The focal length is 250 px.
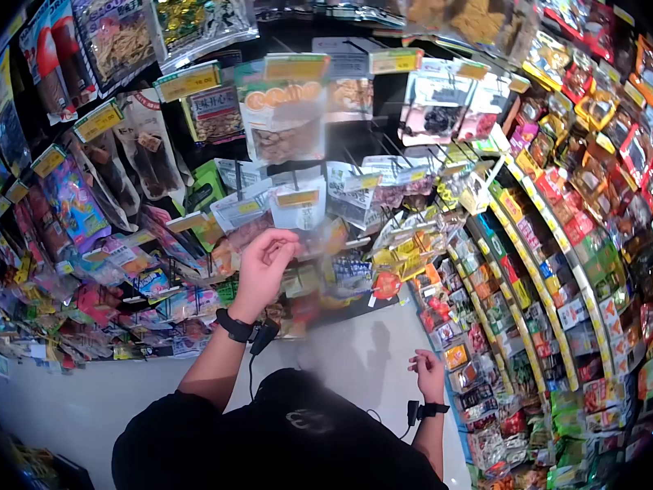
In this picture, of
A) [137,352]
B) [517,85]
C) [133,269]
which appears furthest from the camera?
[137,352]

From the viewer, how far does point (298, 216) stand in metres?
0.584

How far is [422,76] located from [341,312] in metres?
1.467

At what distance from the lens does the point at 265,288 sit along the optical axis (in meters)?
0.383

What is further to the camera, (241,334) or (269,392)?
(269,392)

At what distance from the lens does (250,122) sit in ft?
1.303

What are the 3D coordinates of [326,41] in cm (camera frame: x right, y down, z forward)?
(0.0, -43.7, 40.9)

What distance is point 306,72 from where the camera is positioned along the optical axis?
28.2 centimetres

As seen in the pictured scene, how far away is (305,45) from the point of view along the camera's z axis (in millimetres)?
420

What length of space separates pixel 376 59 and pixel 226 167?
476 millimetres

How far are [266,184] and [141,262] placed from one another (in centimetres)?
45.8

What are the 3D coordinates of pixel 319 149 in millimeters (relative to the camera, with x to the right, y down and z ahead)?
(-16, -208, 521)

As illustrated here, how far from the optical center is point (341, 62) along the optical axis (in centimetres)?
45.0

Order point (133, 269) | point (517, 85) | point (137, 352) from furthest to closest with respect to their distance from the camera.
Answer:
point (137, 352) > point (133, 269) > point (517, 85)

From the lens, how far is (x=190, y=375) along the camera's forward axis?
0.341 m

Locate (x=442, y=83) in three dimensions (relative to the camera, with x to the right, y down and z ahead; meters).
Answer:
(0.248, -0.341, 0.409)

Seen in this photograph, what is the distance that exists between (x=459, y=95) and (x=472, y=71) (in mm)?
127

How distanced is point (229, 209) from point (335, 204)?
1.132 ft

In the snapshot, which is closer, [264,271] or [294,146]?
[264,271]

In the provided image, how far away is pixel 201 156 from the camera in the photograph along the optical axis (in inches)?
22.22

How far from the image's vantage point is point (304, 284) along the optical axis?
1.072 m

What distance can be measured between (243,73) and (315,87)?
0.432 ft

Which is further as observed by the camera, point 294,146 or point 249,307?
point 294,146
